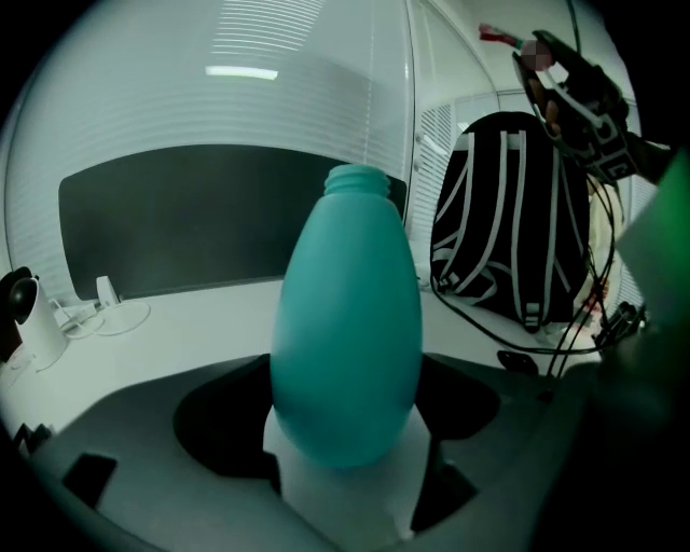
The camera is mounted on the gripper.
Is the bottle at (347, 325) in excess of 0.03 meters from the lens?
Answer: yes
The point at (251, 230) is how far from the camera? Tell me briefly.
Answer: That's 0.263 meters.
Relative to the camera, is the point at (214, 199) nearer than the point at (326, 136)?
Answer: yes
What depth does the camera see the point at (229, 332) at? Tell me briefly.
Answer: The camera is 0.172 meters from the point at (229, 332).
